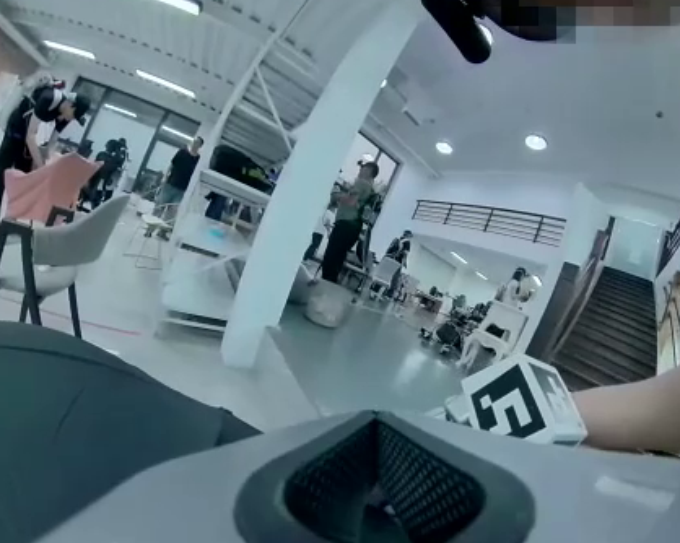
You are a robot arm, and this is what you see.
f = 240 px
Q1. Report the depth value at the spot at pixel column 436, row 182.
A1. About 7.985 meters

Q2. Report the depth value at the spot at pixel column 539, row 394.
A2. About 0.114 meters

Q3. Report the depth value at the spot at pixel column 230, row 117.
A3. About 1.473 meters

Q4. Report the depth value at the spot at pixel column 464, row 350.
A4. About 2.055 meters

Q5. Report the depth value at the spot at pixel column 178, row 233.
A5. About 1.337 meters

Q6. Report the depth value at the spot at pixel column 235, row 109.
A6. About 1.308 meters

